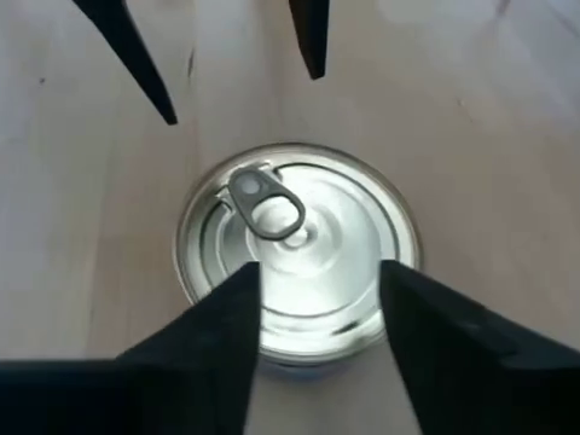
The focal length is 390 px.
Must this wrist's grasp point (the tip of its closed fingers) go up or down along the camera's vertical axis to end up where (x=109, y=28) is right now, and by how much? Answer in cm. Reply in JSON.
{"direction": "up", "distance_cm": 8.7}

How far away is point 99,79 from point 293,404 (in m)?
0.216

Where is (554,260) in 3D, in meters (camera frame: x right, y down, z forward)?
(0.130, 0.021, 0.197)

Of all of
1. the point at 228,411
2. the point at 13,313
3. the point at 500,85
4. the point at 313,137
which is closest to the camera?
the point at 228,411

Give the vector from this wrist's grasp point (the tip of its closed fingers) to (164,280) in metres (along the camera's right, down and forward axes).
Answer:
(-0.063, 0.009, 0.063)

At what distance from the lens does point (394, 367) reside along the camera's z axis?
161 mm

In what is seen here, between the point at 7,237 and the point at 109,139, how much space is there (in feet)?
0.233

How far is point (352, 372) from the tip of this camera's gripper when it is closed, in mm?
68

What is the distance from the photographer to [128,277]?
17.2 centimetres

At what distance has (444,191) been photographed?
215 mm

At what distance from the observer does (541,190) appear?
0.727 ft

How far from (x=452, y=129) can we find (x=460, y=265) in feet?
0.307

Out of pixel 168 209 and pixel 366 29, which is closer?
pixel 168 209

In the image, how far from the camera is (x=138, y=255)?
0.583 ft

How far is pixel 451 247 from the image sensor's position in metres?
0.196

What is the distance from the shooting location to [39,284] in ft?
0.544

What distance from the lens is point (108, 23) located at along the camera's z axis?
0.138 meters

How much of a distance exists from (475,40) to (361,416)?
279 millimetres

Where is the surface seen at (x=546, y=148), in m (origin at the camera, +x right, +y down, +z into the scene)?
(0.154, -0.042, 0.241)

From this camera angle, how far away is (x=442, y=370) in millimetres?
73

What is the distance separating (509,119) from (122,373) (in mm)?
277

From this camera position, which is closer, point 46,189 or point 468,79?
point 46,189

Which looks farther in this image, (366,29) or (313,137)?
(366,29)

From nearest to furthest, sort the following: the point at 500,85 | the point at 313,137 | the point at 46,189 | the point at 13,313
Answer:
the point at 13,313 → the point at 46,189 → the point at 313,137 → the point at 500,85

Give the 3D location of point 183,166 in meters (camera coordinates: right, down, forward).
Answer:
(-0.057, -0.027, 0.209)

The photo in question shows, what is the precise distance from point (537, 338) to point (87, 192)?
0.194 m

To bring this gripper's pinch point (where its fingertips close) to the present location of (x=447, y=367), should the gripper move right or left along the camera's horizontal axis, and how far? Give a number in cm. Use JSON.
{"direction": "right", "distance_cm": 2.0}
